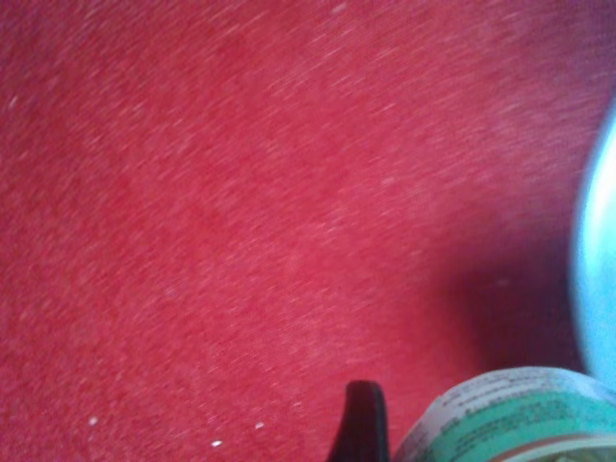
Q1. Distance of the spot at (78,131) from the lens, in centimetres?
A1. 17.3 centimeters

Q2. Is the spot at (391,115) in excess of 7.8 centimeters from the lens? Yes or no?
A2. Yes

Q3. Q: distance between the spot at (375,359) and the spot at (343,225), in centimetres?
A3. 4.4 centimeters

